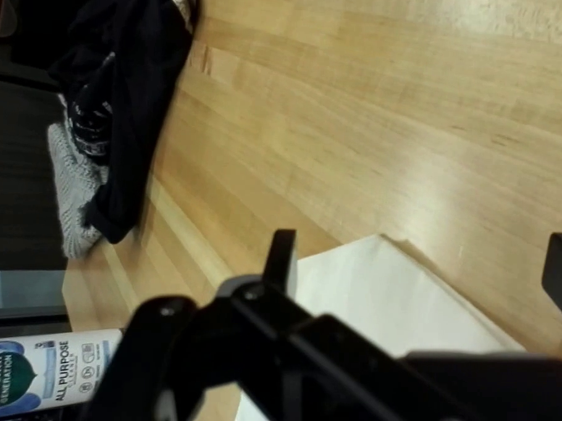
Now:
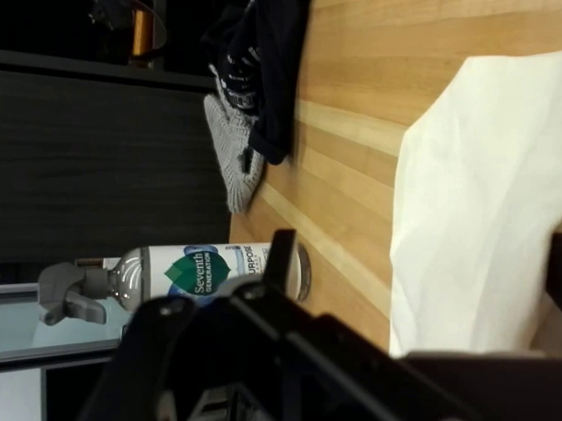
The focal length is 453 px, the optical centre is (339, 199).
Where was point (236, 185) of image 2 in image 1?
[73, 236]
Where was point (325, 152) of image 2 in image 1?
[169, 253]
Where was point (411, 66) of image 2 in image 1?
[255, 226]
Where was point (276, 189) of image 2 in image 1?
[117, 255]
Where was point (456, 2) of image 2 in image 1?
[302, 195]
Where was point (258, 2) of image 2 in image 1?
[117, 60]
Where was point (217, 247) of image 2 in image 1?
[23, 345]
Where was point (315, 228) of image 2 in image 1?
hidden
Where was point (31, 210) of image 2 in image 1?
out of view
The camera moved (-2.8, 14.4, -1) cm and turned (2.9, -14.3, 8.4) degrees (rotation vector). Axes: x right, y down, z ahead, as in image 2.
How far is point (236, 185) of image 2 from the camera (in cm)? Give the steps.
In image 1: (73, 236)
Lens distortion: small
With the camera's turn undone = (73, 236) rotated by (-2.9, 14.3, -8.4) degrees = (215, 281)
Parallax in y = 281 - 185 = 96 px
Pixels from centre = 281 - 199 = 82 px
Depth = (focal length * move down - pixels from centre * move ahead) / parallax = (453 * 14.4 - 82 * (-1)) / 96 = (6523.2 - (-82)) / 96 = 6605.2 / 96 = 68.8 cm
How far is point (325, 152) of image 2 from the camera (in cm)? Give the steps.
In image 1: (169, 253)
Lens distortion: small
With the camera's turn undone = (169, 253) rotated by (-2.9, 14.3, -8.4) degrees = (299, 288)
Parallax in y = 288 - 152 = 136 px
Pixels from centre = 288 - 199 = 89 px
Depth = (focal length * move down - pixels from centre * move ahead) / parallax = (453 * 14.4 - 89 * (-1)) / 136 = (6523.2 - (-89)) / 136 = 6612.2 / 136 = 48.6 cm
